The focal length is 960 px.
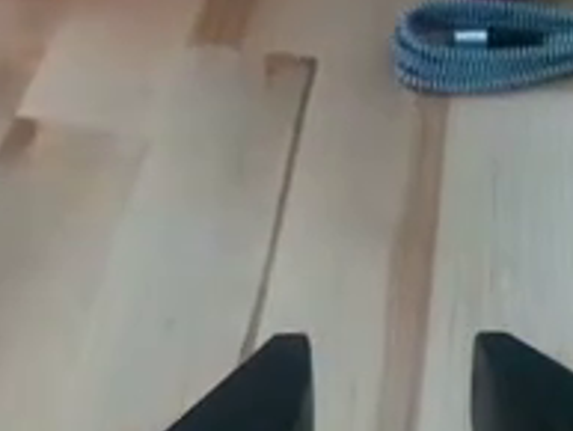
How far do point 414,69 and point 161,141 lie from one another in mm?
83

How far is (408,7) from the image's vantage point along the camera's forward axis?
1.089 ft

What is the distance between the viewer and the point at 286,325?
252 millimetres

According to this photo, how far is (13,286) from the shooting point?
25.8 cm

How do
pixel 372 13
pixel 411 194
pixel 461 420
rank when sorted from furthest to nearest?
pixel 372 13 → pixel 411 194 → pixel 461 420

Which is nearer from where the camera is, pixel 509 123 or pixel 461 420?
pixel 461 420

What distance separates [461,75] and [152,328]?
12.8 cm

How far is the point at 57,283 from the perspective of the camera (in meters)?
0.259

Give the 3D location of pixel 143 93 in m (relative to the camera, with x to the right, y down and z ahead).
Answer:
(-0.045, -0.038, 0.303)

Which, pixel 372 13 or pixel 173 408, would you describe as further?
pixel 372 13

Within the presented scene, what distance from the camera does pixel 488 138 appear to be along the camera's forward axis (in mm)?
295

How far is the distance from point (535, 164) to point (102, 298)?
0.133 meters

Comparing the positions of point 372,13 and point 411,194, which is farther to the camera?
point 372,13

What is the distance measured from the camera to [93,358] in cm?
24.5

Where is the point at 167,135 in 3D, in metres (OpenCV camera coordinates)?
(-0.036, -0.024, 0.293)

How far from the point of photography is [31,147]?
0.948ft

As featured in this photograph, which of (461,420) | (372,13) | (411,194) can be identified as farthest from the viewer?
(372,13)

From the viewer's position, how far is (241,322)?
0.253 meters

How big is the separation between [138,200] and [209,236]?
0.080ft

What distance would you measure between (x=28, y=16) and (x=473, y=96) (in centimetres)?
15.1

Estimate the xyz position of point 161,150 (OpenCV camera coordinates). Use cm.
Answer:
(-3.7, -2.0, 28.9)

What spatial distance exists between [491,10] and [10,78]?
0.155 meters

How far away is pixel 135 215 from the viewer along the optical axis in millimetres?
274
